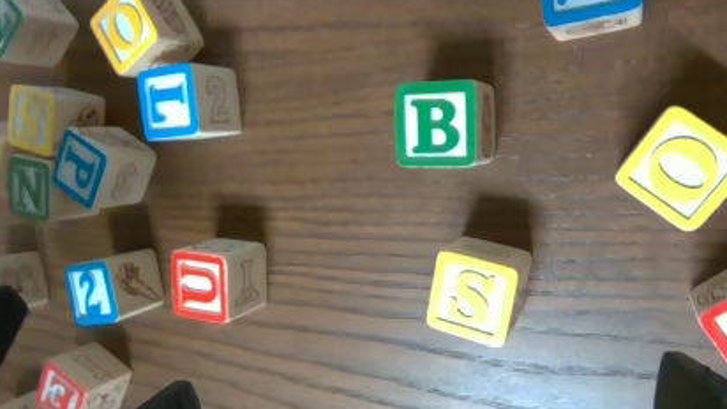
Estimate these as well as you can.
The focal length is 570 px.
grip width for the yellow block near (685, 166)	3.0 cm
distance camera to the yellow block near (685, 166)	17.5 cm
